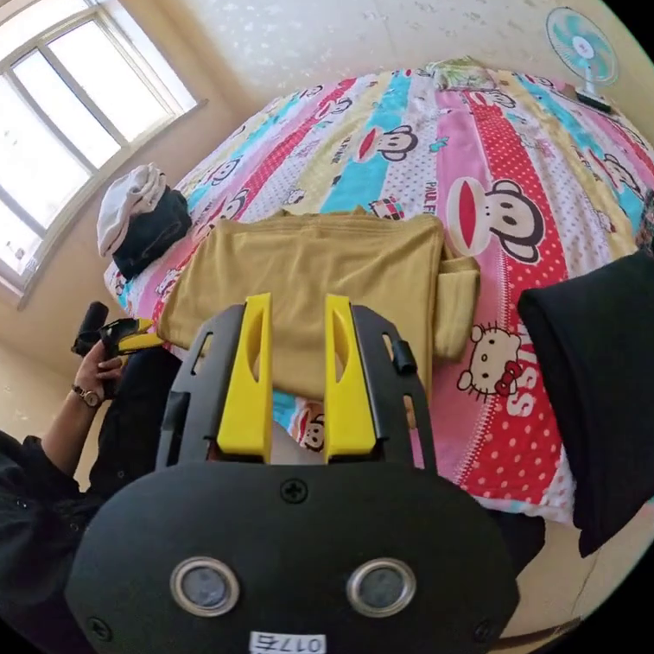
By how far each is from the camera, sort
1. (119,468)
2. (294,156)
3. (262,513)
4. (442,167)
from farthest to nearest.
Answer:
(294,156) → (442,167) → (119,468) → (262,513)

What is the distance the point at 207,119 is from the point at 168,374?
1.67m

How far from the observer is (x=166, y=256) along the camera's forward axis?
0.53m

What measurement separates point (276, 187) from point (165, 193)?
1.204 ft

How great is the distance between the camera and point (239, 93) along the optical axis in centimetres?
107.3

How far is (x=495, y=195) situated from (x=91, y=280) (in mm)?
1623

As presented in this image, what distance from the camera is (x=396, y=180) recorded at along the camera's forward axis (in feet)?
1.30

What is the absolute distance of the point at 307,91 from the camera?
947 mm

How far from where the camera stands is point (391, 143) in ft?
1.50

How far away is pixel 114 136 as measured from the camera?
29.77 inches

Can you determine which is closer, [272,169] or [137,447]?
[137,447]

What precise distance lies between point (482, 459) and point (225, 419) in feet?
0.76

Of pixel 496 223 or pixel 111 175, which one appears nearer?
pixel 496 223

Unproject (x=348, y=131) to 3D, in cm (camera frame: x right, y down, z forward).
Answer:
(7.9, -53.2, 53.4)

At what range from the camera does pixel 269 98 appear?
1.09 metres

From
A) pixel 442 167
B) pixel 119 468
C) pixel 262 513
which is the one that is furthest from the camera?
pixel 442 167

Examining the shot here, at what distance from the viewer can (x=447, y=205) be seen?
0.33 m

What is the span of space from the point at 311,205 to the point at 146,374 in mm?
453

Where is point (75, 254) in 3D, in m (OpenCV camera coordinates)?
(-1.283, -0.346, 0.762)

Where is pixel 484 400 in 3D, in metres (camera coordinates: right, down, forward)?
(0.149, 0.070, 0.200)

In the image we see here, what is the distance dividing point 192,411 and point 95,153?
1.74 m

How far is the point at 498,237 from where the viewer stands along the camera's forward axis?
27.4cm

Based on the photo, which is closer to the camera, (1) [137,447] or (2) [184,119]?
(1) [137,447]
